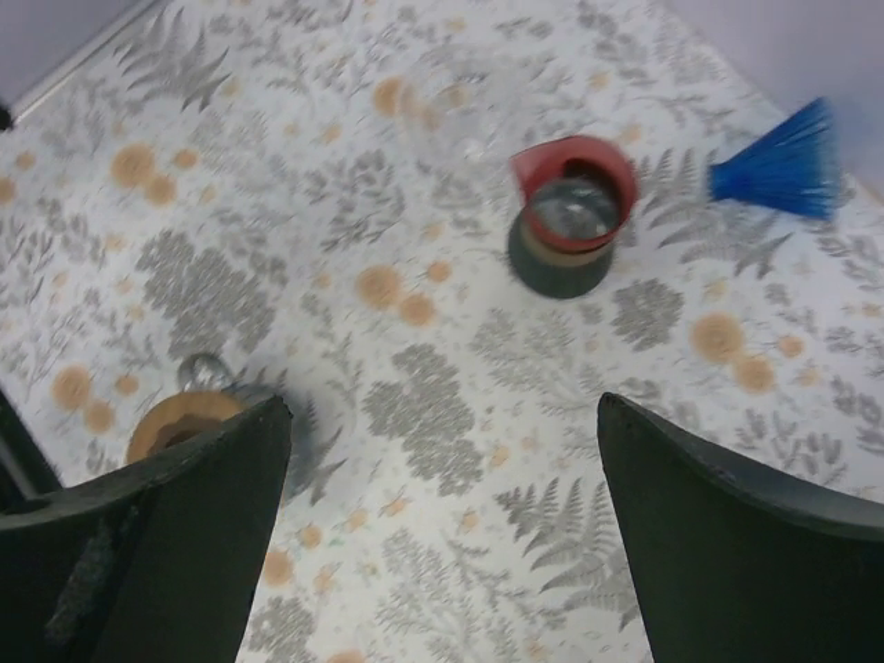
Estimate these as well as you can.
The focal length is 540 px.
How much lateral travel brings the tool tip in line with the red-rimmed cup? right by 0.092 meters
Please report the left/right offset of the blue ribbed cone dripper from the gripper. right by 0.271 meters
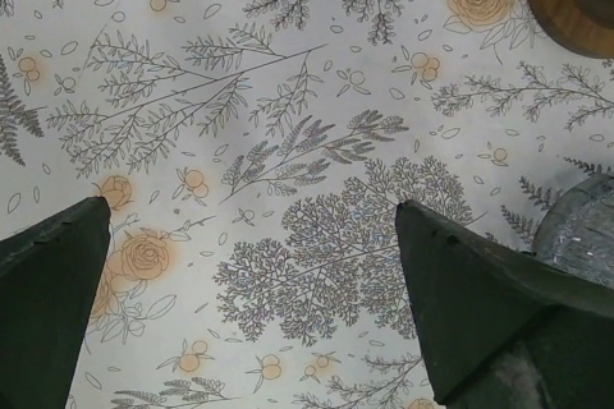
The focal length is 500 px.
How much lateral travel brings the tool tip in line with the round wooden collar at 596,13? right by 0.186 meters
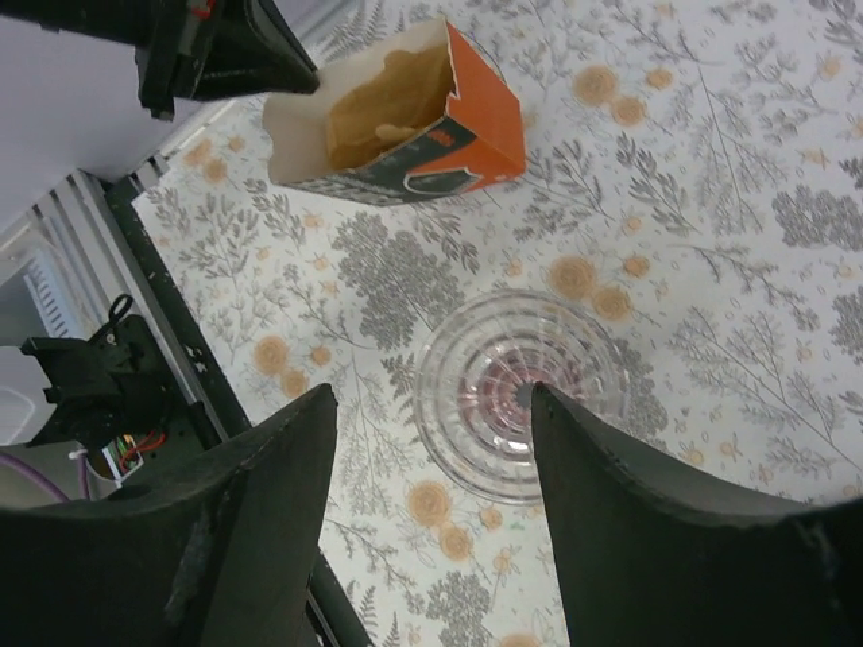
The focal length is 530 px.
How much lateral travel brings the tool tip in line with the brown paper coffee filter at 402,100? left by 0.019 meters
